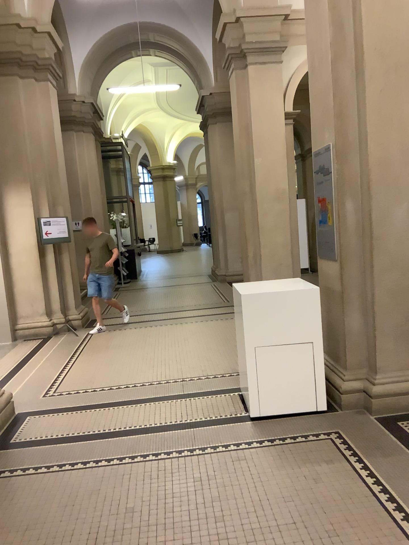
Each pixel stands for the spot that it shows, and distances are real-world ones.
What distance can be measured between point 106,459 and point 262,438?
1.08 m

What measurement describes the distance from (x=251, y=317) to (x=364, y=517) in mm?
1504

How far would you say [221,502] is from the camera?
99.0 inches

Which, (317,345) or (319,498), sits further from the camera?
(317,345)

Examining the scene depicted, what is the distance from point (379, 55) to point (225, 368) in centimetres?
315

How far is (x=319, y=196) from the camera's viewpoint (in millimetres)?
3928

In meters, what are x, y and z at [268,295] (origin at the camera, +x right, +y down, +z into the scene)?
(0.48, 0.19, 3.44)

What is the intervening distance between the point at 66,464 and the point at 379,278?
258 cm

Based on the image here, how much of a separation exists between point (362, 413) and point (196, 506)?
159 centimetres

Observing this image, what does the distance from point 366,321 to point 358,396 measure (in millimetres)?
587

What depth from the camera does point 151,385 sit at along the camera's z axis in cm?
443

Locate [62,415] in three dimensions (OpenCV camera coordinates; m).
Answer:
(-1.22, 1.23, 3.87)

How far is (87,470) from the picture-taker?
2.95m

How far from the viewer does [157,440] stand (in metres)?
3.28

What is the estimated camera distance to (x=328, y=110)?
11.9 ft

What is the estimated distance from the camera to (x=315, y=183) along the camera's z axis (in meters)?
3.96

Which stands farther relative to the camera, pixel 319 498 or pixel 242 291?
pixel 242 291

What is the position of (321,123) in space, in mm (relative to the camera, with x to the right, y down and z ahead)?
(954, -1210, 3732)

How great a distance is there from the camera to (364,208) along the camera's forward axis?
3.43m

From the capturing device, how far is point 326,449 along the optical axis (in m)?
2.98
